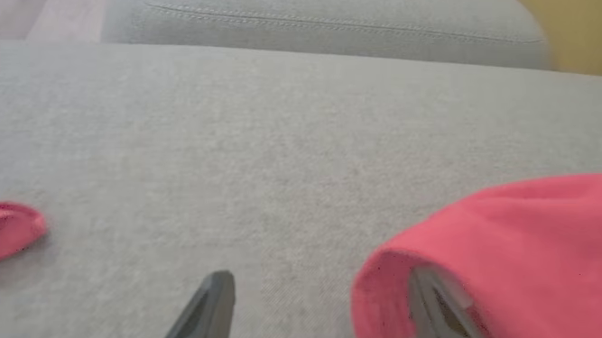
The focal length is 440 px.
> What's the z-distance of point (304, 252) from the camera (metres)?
I'd estimate 0.175 meters.
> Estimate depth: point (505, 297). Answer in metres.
Roughly 0.103 meters.
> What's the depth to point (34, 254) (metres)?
0.160 meters.
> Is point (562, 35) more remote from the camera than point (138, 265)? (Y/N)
Y
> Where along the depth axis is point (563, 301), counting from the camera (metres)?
0.110 meters from the camera.
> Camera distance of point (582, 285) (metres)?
Somewhere near 0.115 meters.
